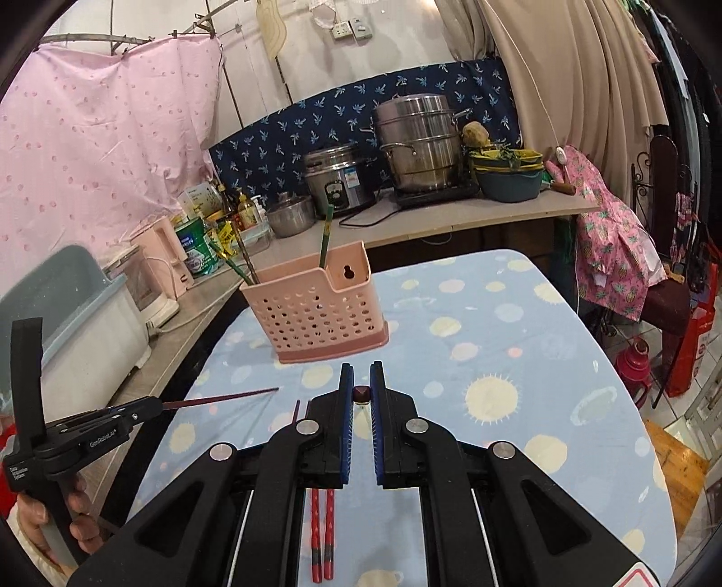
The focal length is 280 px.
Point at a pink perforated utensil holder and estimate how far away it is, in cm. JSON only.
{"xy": [314, 312], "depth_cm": 38.6}
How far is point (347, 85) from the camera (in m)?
0.923
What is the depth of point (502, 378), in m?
0.298
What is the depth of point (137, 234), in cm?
60.9
